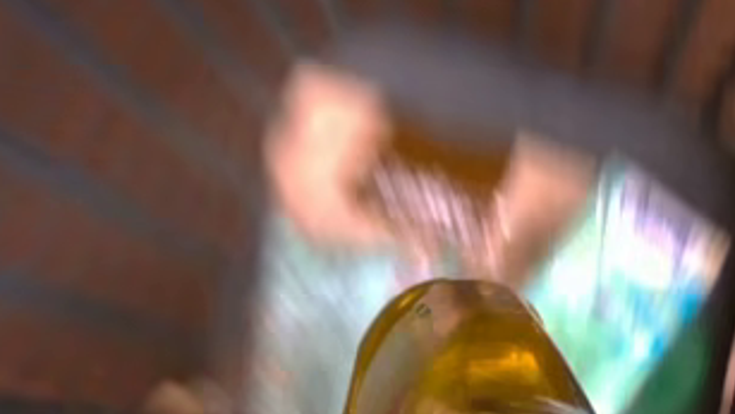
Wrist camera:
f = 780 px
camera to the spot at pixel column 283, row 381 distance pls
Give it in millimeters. 317 millimeters
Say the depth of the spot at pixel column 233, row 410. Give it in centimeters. 34.4 centimeters
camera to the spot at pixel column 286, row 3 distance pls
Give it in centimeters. 35.5 centimeters
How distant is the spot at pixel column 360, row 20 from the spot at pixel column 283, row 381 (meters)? 0.183 meters
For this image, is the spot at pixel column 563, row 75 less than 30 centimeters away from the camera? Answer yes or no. No
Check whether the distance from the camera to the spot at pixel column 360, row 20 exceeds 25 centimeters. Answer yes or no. Yes
